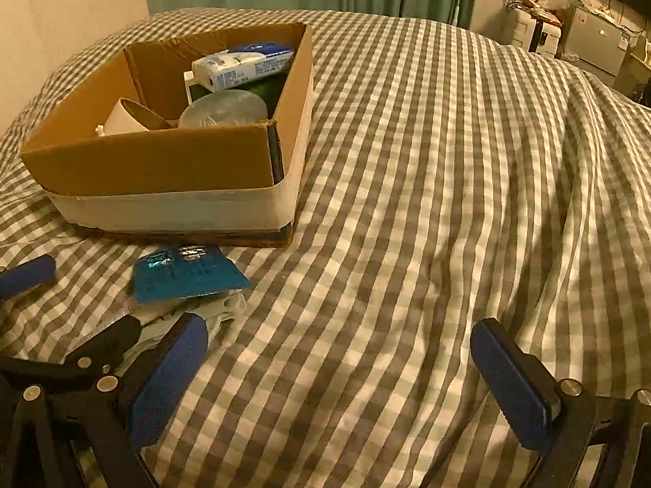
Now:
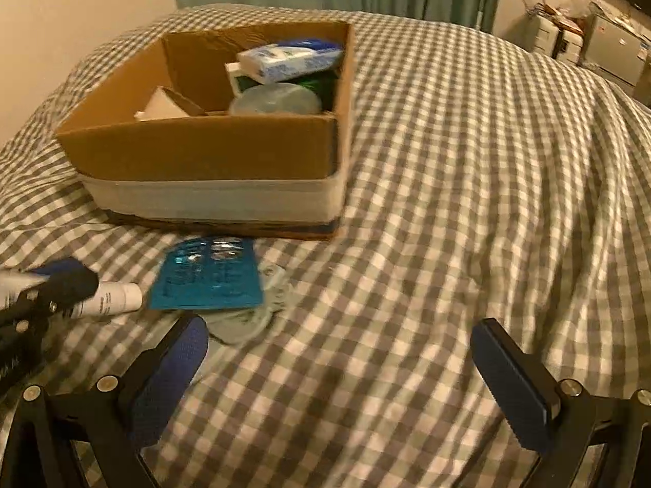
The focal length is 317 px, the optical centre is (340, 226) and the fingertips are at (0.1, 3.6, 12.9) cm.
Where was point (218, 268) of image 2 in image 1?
[184, 278]
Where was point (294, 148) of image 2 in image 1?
[237, 157]
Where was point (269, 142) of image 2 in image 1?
[209, 153]
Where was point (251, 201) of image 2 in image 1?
[204, 211]
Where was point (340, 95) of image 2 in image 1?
[283, 100]
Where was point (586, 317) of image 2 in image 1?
[554, 320]
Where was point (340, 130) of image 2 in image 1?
[282, 136]
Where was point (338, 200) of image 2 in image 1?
[290, 207]
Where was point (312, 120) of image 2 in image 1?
[251, 129]
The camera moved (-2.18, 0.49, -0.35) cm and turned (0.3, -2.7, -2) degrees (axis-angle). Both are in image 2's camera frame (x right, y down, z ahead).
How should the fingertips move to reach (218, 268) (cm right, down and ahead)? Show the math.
Match in image 1: (184, 278)
Lens distortion: too large to triangulate
Depth ≈ 18.7 cm
Right of the camera ≈ -7.6 cm
Down from the camera ≈ 2.6 cm
Offset = (right, down, depth) - fingertips = (-7.6, 2.6, 18.7) - (0.1, 3.6, 12.9) = (-7.7, -1.0, 5.8) cm
Between the fingers? no
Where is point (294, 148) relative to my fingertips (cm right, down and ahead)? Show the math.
Match in image 1: (237, 157)
Lens distortion: too large to triangulate
Depth ≈ 16.2 cm
Right of the camera = (x - centre x) · depth / focal length = (294 - 340) · 16.2 / 317 = -2.4 cm
Down from the camera = (y - centre y) · depth / focal length = (148 - 226) · 16.2 / 317 = -4.0 cm
Offset = (right, down, depth) - fingertips = (-2.4, -4.0, 16.2) - (0.1, 3.6, 12.9) = (-2.5, -7.6, 3.3) cm
Between the fingers? no
